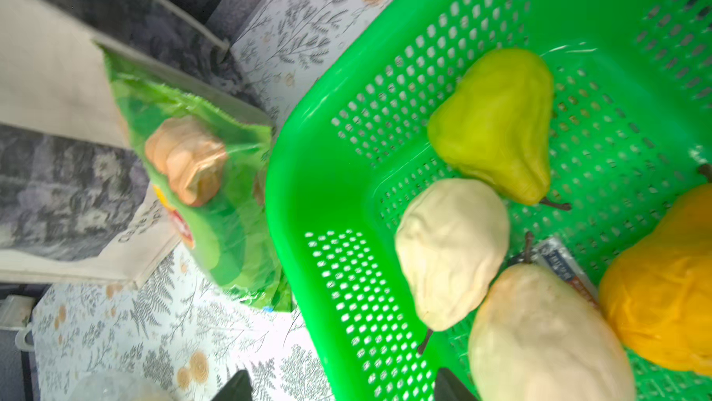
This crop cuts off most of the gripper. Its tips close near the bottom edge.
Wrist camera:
Measured at the fingertips, my distance to the basket at pixel (308,190) is 13.0 centimeters.
